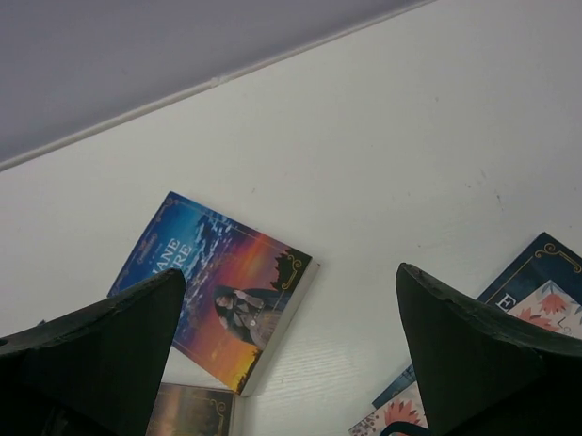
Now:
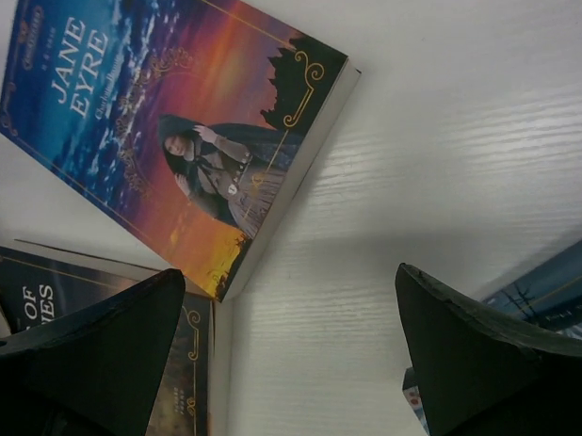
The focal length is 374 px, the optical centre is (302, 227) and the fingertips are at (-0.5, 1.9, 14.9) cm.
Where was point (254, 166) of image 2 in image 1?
[265, 309]
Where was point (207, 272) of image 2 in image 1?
[233, 375]
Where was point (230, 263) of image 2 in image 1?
[248, 367]
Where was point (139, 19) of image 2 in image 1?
[210, 240]
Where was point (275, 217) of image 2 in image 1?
[276, 338]
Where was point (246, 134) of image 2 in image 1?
[262, 293]
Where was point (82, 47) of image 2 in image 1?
[175, 252]
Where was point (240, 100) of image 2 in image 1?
[260, 277]
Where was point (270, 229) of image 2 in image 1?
[272, 348]
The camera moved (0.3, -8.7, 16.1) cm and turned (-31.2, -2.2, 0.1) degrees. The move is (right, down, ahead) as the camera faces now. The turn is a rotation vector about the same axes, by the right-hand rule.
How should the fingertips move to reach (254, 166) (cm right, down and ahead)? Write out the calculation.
Same point in image 1: (265, 309)
Lens distortion: small
With the camera's turn undone = (265, 309) rotated by (31.2, 2.2, -0.1) degrees = (279, 100)
Shift in y = 100 - 166 = -66 px
Pixels from centre = 100 - 227 = -127 px
Depth = (focal length × move down - pixels from centre × move ahead) / shift = (374 × (-8.7) - (-127) × 16.1) / (-66) = (-3253.8 - (-2044.7)) / (-66) = -1209.1 / (-66) = 18.3 cm
Right of the camera = (x - centre x) × depth / focal length = (254 - 302) × 18.3 / 374 = -2.3 cm
Down from the camera = (y - centre y) × depth / focal length = (166 - 227) × 18.3 / 374 = -3.0 cm
From the fingertips = (right, down, depth) - fingertips = (-2.3, -3.0, 18.3) - (-0.5, 1.9, 14.9) = (-1.8, -4.9, 3.4) cm
Would closing now pinch that exact spot? no
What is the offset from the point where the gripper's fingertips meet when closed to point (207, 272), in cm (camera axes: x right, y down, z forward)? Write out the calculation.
Same point in image 1: (233, 375)
Lens distortion: small
With the camera's turn undone = (233, 375) rotated by (31.2, 2.2, -0.1) degrees = (252, 164)
Shift in y = 164 - 272 = -108 px
Pixels from centre = 164 - 227 = -63 px
Depth = (focal length × move down - pixels from centre × move ahead) / shift = (374 × (-8.7) - (-63) × 16.1) / (-108) = (-3253.8 - (-1014.3)) / (-108) = -2239.5 / (-108) = 20.7 cm
Right of the camera = (x - centre x) × depth / focal length = (207 - 302) × 20.7 / 374 = -5.3 cm
Down from the camera = (y - centre y) × depth / focal length = (272 - 227) × 20.7 / 374 = 2.5 cm
From the fingertips = (right, down, depth) - fingertips = (-5.3, 2.5, 20.7) - (-0.5, 1.9, 14.9) = (-4.8, 0.6, 5.8) cm
Would closing now pinch that exact spot? no
